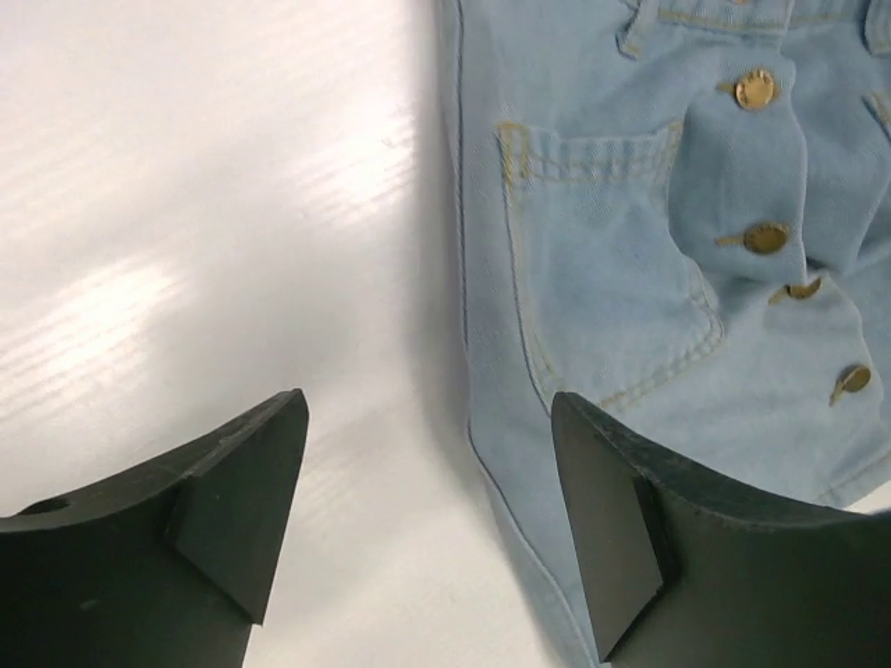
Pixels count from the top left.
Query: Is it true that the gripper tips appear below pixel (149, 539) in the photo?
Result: No.
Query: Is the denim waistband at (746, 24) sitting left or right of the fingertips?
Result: Right.
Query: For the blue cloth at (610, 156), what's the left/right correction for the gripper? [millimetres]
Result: 78 mm to the right.
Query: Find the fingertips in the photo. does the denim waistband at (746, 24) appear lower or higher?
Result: Higher.
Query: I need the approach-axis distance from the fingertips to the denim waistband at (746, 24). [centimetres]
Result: 20.4 cm.
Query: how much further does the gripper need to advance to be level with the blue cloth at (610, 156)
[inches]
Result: 5.0 in.
